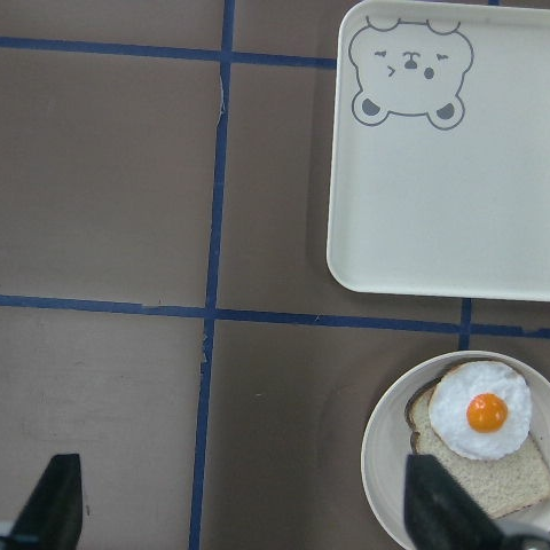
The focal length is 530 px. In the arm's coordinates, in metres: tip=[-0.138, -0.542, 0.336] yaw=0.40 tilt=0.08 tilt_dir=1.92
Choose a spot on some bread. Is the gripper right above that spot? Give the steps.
Bread: pixel (509, 484)
Where the gripper would land: (210, 329)
Gap right in the picture ≈ 0.270 m
Gap up in the picture ≈ -0.141 m
Picture right, in the arm's axes = (cos(yaw), sin(yaw)) = (cos(0.40), sin(0.40)) = (0.921, 0.389)
Picture up, in the arm's axes = (-sin(yaw), cos(yaw)) = (-0.389, 0.921)
Move = gap right × picture right + gap up × picture up = 0.270 × (0.921, 0.389) + (-0.141) × (-0.389, 0.921) = (0.304, -0.025) m
New position = tip + move = (-0.138, -0.542) + (0.304, -0.025) = (0.166, -0.567) m
Distance to move = √(0.304² + (-0.025)²) = 0.305 m
Lined up (within 0.02 m)? 0.305 ≥ 0.02, so no
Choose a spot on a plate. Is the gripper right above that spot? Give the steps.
Plate: pixel (386, 435)
Where the gripper would land: (210, 329)
Gap right in the picture ≈ 0.164 m
Gap up in the picture ≈ -0.101 m
Picture right, in the arm's axes = (cos(yaw), sin(yaw)) = (cos(0.40), sin(0.40)) = (0.921, 0.389)
Picture up, in the arm's axes = (-sin(yaw), cos(yaw)) = (-0.389, 0.921)
Move = gap right × picture right + gap up × picture up = 0.164 × (0.921, 0.389) + (-0.101) × (-0.389, 0.921) = (0.190, -0.029) m
New position = tip + move = (-0.138, -0.542) + (0.190, -0.029) = (0.052, -0.571) m
Distance to move = √(0.190² + (-0.029)²) = 0.192 m
Lined up (within 0.02 m)? 0.192 ≥ 0.02, so no
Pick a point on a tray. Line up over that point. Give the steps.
Tray: pixel (445, 186)
Where the gripper would land: (210, 329)
Gap right in the picture ≈ 0.221 m
Gap up in the picture ≈ 0.133 m
Picture right, in the arm's axes = (cos(yaw), sin(yaw)) = (cos(0.40), sin(0.40)) = (0.921, 0.389)
Picture up, in the arm's axes = (-sin(yaw), cos(yaw)) = (-0.389, 0.921)
Move = gap right × picture right + gap up × picture up = 0.221 × (0.921, 0.389) + 0.133 × (-0.389, 0.921) = (0.152, 0.208) m
New position = tip + move = (-0.138, -0.542) + (0.152, 0.208) = (0.014, -0.334) m
Distance to move = √(0.152² + 0.208²) = 0.258 m
Lined up already (within 0.02 m)? 0.258 ≥ 0.02, so no
